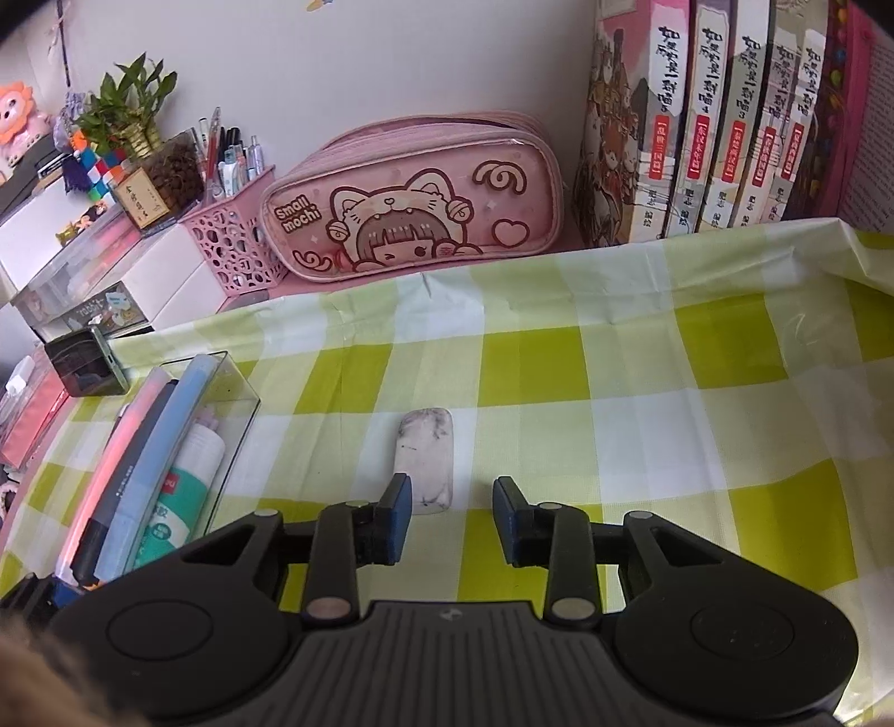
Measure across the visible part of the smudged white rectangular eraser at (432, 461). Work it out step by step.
Actual size ≈ 2.7 cm
Opposite edges: (393, 460), (454, 462)
Size in pixels = √((454 - 393)² + (462 - 460)²) = 61 px
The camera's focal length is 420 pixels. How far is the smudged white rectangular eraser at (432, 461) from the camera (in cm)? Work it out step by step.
Distance from the camera = focal length · actual size / size in pixels = 420 · 2.7 / 61 = 18.6 cm
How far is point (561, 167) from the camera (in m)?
0.301
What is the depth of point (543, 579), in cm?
13.9
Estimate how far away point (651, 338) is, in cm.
20.2
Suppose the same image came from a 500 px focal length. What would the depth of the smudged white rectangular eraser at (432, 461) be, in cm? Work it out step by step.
Distance from the camera = focal length · actual size / size in pixels = 500 · 2.7 / 61 = 22.1 cm
